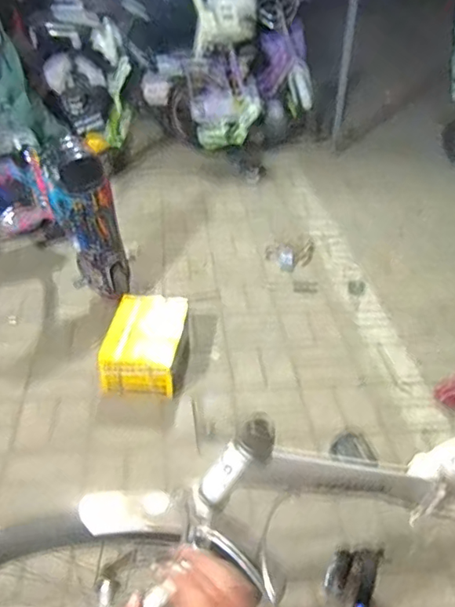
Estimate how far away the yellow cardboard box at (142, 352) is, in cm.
154.8
